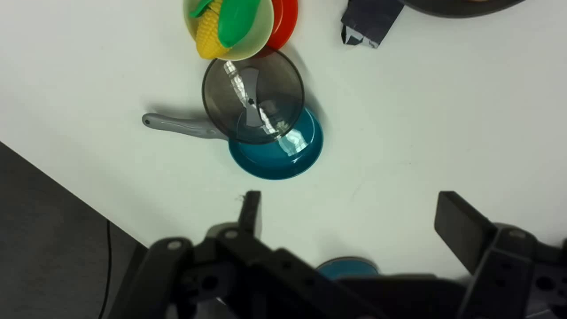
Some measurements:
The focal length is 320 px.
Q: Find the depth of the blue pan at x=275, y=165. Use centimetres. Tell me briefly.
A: The depth is 44.3 centimetres.
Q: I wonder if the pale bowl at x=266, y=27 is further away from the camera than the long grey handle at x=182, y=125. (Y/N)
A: N.
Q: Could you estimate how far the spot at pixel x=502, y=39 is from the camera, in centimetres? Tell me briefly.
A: Looks like 36.6 centimetres.
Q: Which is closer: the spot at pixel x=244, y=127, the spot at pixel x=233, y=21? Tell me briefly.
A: Should be the spot at pixel x=233, y=21.
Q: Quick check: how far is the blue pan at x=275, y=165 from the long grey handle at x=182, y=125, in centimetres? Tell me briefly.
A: About 13.2 centimetres.
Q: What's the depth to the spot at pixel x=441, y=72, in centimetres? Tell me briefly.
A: 38.5 centimetres or so.
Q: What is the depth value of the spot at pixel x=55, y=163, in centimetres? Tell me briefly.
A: 43.3 centimetres.
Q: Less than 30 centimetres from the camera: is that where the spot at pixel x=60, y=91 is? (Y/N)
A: N.
